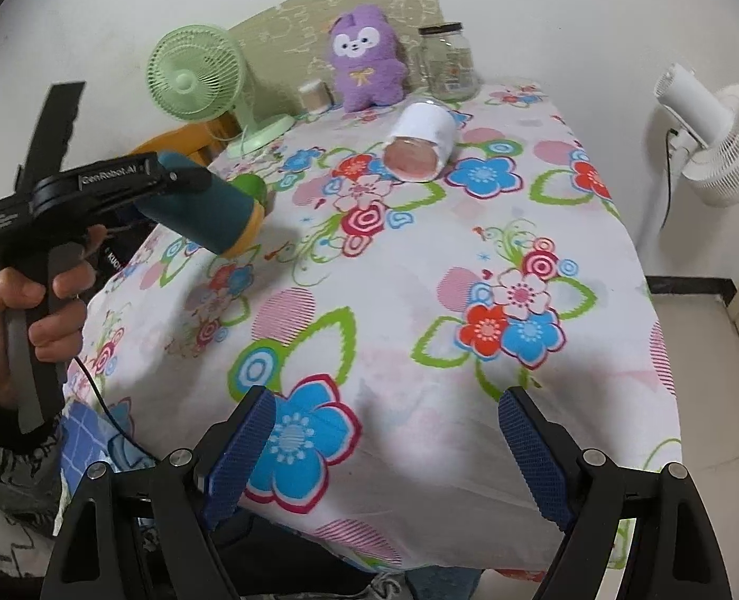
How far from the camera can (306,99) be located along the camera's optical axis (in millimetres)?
610

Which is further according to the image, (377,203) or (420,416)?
(377,203)

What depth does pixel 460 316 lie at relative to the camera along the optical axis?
0.211 m

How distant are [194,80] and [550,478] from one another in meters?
0.696

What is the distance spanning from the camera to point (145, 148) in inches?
30.60

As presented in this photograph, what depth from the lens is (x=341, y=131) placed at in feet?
1.662

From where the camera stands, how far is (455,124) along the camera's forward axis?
312mm

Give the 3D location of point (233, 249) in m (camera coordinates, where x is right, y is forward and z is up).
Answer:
(-0.113, 0.252, 0.042)

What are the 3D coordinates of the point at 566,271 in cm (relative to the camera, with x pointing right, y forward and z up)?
(14.2, 20.4, 2.1)

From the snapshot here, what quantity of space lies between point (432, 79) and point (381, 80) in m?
0.100

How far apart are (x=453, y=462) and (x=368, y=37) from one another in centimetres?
65.1

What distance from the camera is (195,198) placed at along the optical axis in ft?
0.694

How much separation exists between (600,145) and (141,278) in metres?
0.960

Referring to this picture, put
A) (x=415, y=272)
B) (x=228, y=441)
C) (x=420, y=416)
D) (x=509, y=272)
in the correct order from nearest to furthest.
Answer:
(x=228, y=441) < (x=420, y=416) < (x=509, y=272) < (x=415, y=272)

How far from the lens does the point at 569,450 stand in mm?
70

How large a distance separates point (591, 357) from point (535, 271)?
7.7 cm

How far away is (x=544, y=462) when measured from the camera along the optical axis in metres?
0.072

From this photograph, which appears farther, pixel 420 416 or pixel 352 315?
pixel 352 315

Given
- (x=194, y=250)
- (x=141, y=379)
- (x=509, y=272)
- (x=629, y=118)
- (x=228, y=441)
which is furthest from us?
(x=629, y=118)

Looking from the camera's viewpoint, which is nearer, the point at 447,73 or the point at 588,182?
the point at 588,182

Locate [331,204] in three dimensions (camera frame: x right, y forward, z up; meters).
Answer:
(-0.043, 0.348, 0.105)

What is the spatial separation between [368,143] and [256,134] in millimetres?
333

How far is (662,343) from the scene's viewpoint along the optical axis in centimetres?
14.5
